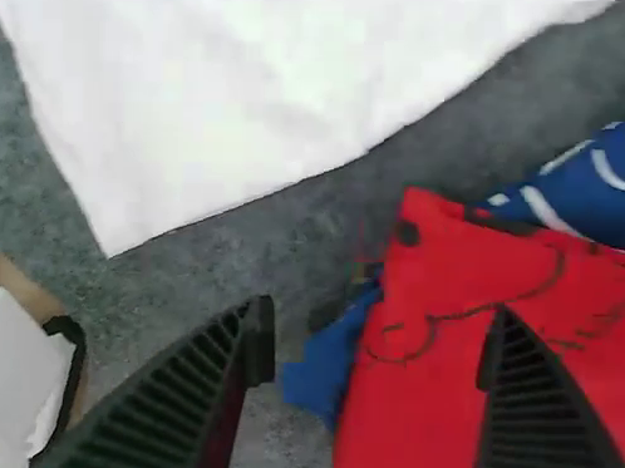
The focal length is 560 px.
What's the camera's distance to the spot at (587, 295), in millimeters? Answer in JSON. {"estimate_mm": 185}
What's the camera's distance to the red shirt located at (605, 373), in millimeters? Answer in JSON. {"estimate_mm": 209}
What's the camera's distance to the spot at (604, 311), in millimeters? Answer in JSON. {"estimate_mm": 188}
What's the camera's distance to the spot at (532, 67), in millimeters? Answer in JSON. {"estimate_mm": 200}
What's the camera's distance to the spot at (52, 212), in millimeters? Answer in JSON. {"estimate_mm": 222}
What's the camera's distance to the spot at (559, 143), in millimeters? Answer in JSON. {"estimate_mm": 213}
